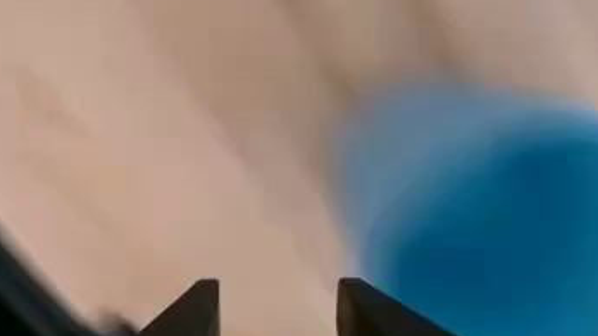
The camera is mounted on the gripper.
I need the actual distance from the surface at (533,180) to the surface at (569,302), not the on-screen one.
~6.5 cm
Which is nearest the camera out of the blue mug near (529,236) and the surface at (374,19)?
the surface at (374,19)
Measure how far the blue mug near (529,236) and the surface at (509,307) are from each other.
~3.5 cm
